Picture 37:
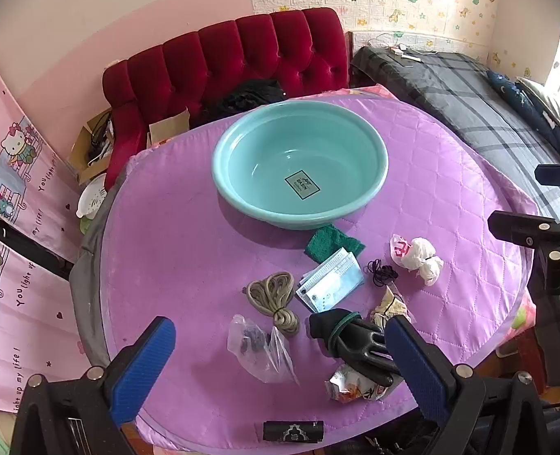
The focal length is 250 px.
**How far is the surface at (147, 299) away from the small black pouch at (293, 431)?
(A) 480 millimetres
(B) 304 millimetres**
B

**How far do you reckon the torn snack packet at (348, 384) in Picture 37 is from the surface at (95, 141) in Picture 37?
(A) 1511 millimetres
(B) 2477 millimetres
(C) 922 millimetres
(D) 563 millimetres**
A

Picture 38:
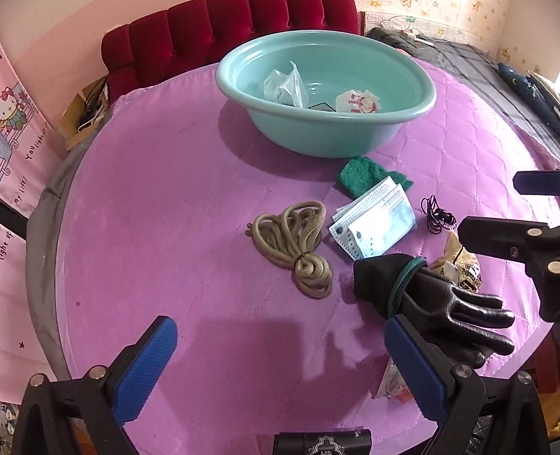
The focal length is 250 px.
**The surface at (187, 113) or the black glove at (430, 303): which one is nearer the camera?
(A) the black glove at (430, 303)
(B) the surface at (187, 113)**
A

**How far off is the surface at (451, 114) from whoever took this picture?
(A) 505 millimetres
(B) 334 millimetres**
B

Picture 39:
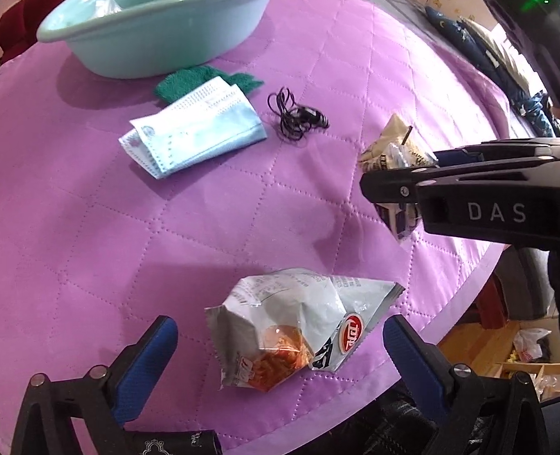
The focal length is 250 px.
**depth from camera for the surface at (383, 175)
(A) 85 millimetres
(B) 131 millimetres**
B

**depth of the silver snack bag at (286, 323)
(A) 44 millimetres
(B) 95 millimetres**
B

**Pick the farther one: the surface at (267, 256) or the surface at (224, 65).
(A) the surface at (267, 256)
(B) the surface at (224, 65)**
B

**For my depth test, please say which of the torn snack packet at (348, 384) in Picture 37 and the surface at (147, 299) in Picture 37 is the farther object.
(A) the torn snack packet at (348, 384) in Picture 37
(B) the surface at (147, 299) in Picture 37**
B

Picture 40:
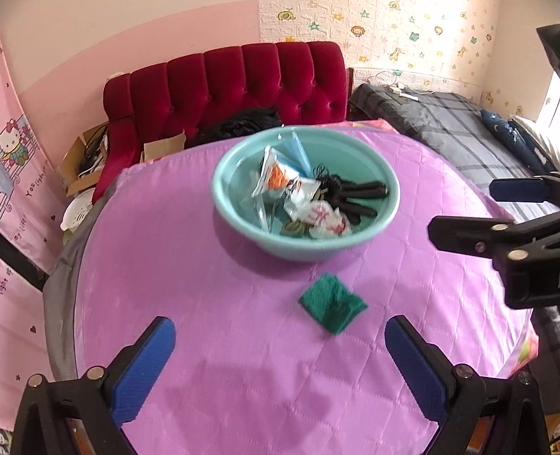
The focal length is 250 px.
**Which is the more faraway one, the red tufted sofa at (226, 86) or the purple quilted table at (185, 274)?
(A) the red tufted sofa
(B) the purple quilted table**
A

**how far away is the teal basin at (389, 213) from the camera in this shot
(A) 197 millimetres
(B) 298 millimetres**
B

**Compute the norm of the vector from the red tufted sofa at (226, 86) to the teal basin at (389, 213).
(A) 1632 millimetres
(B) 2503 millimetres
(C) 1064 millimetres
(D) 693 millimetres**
C

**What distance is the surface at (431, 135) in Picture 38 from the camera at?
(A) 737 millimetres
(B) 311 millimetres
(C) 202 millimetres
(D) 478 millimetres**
B

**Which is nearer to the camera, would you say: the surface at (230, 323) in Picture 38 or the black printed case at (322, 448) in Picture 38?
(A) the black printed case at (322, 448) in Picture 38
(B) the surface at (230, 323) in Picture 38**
A

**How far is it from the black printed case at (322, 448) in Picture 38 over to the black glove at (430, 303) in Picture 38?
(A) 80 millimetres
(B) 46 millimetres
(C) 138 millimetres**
C

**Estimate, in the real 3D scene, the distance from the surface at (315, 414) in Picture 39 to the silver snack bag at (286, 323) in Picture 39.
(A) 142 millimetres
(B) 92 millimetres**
B

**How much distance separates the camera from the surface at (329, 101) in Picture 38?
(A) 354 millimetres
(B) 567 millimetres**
A

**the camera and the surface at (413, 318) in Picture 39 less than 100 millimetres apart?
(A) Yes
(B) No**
B

